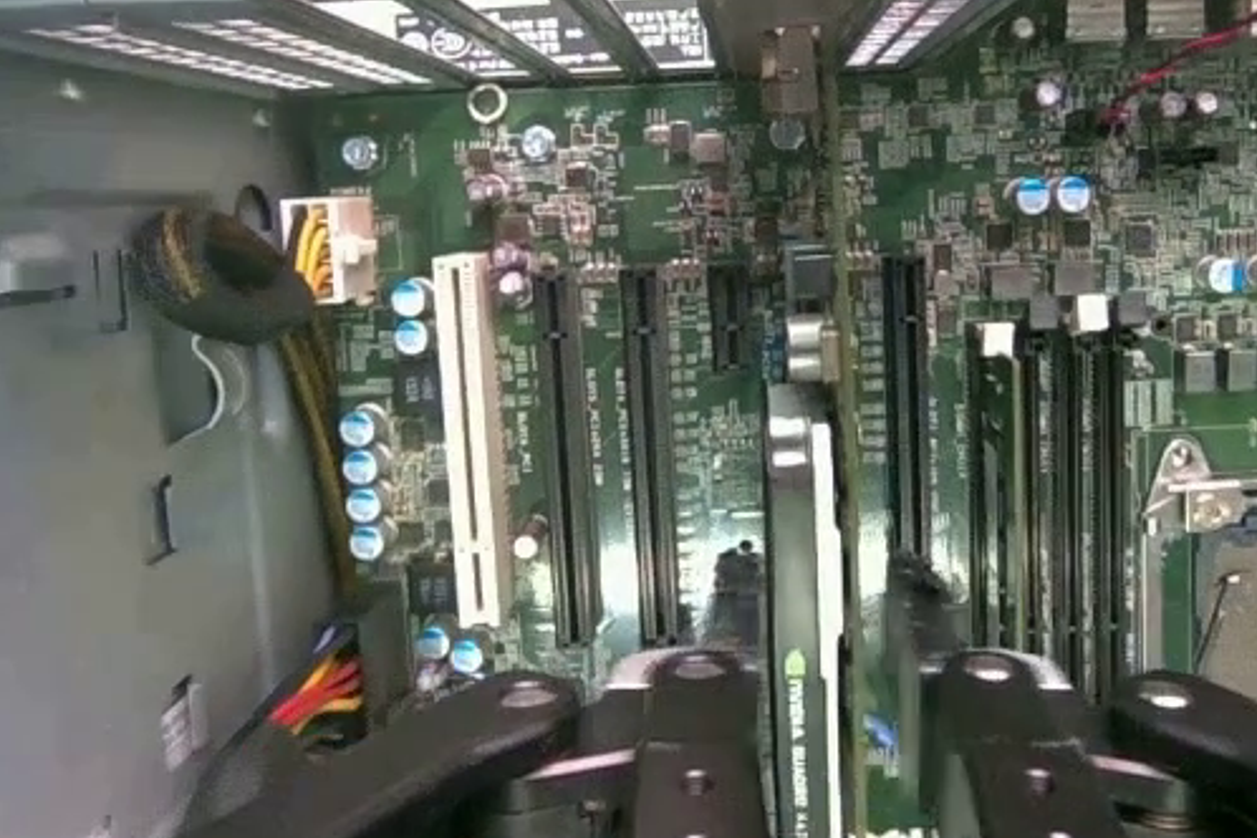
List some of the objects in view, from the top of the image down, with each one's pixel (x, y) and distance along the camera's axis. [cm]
- blue capacitor: [1071, 195], 22.8 cm
- blue capacitor: [1031, 195], 22.8 cm
- black memory slot: [902, 278], 23.2 cm
- black memory slot: [642, 291], 23.4 cm
- black memory slot: [556, 299], 23.1 cm
- white expansion slot: [465, 311], 22.4 cm
- blue capacitor: [364, 425], 22.9 cm
- black memory slot: [1063, 473], 23.9 cm

